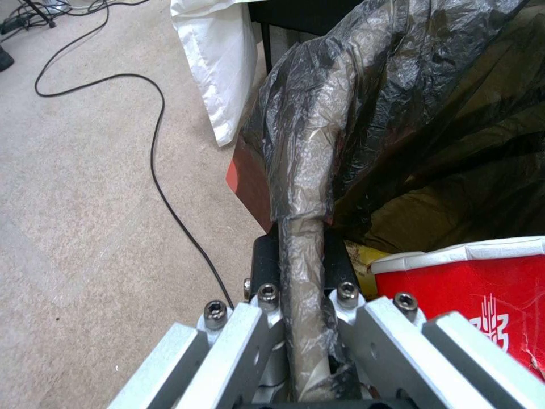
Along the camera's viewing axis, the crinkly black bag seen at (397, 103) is 147 mm out.
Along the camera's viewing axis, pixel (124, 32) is 1269 mm out.
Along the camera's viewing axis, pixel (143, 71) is 1054 mm out.
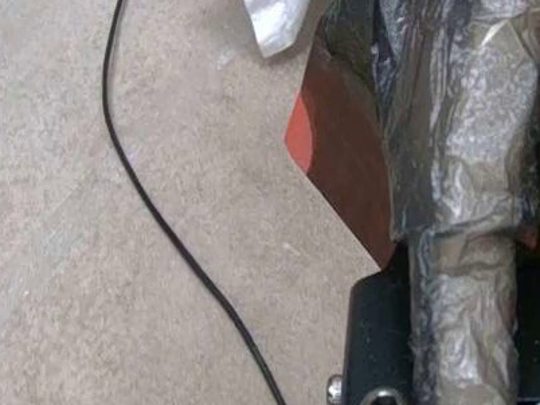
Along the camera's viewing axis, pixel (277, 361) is 582 mm out.
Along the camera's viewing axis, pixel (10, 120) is 846 mm out.
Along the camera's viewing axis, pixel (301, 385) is 563 mm out.
